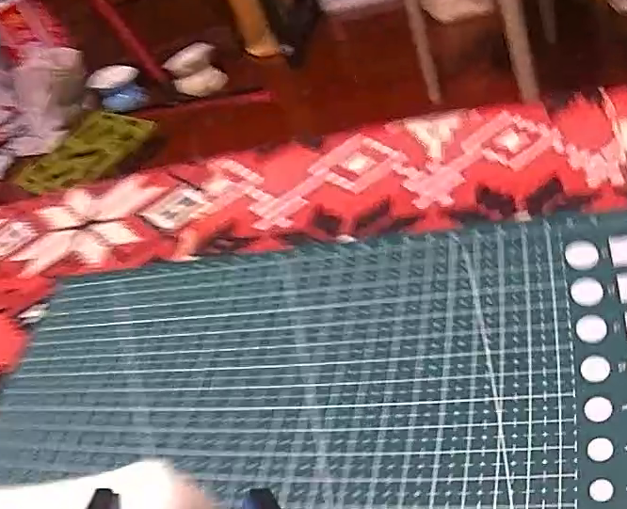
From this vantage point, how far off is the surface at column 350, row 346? The range from the camera to the surface at column 350, row 346 is 265 mm.
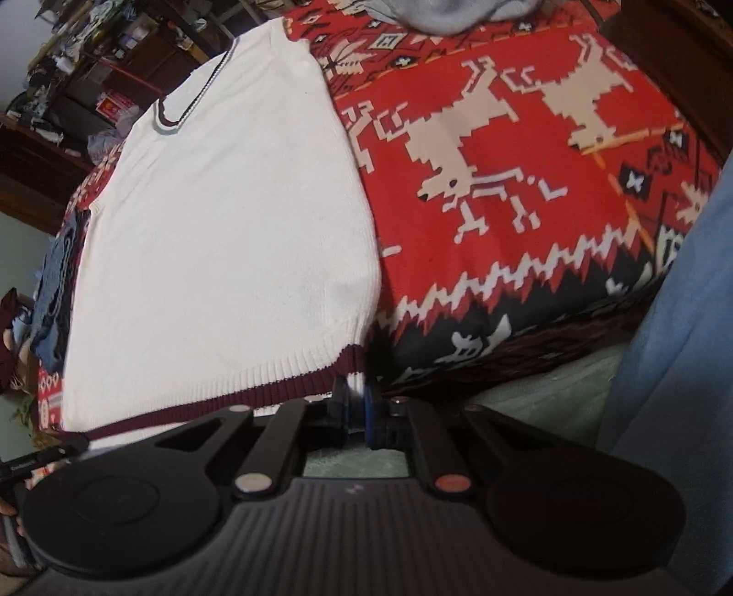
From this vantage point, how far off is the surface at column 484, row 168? The range from the camera to the surface at column 484, row 168 is 192 mm.
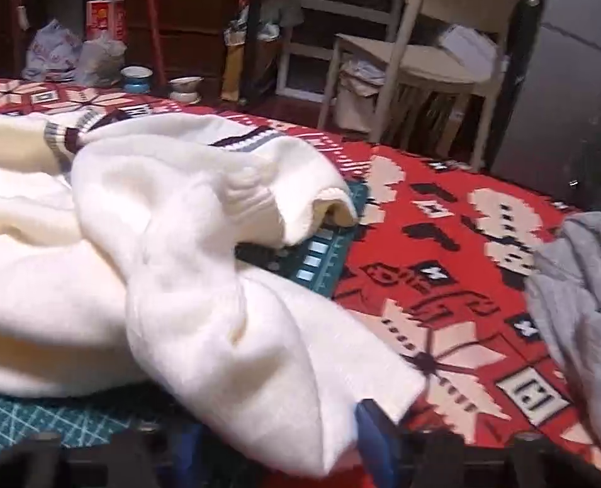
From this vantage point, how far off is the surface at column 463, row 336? The range from the camera to the surface at column 463, row 336 is 245 mm.
